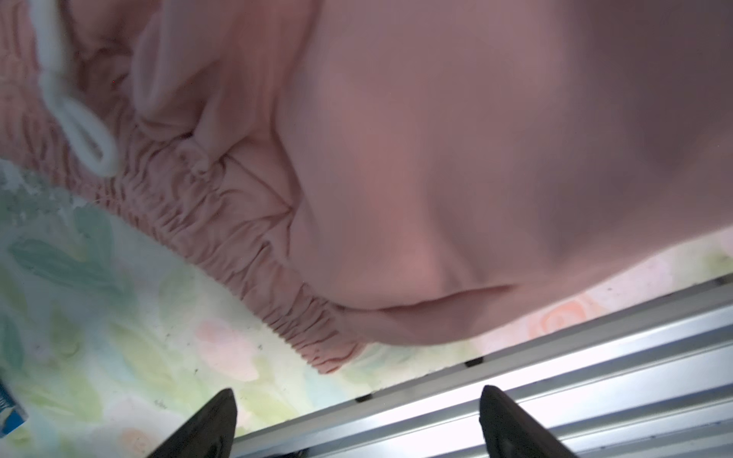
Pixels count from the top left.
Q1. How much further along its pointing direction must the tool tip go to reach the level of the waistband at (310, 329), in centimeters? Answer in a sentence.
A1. That'd be 2.0 cm.

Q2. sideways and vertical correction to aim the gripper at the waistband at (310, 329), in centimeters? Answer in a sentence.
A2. Correction is 1.8 cm to the left and 1.3 cm up.

